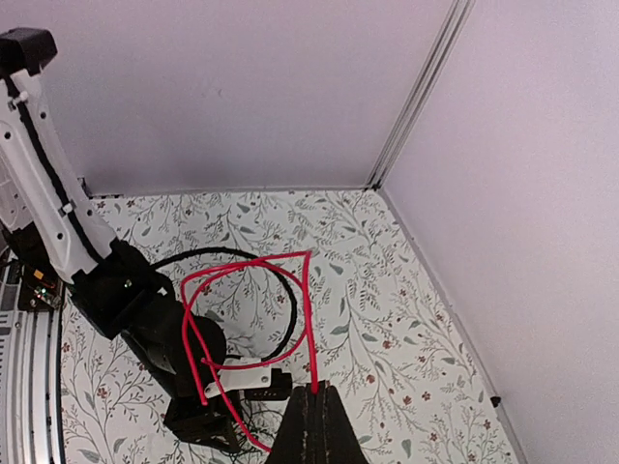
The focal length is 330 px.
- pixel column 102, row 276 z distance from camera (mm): 250
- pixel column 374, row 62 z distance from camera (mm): 617
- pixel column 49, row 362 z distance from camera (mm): 352
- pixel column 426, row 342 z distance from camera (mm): 565
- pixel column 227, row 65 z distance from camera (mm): 534
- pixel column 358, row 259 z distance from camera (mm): 660
